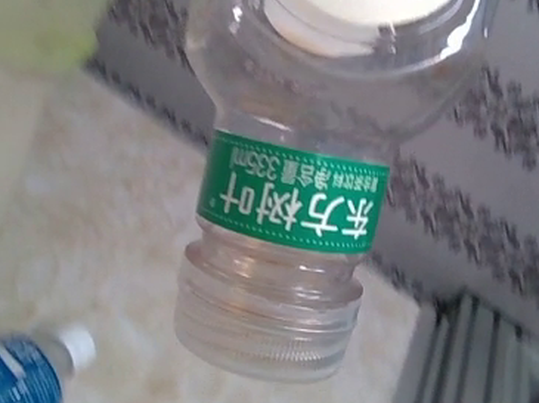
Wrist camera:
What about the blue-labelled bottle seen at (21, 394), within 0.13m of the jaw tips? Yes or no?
no
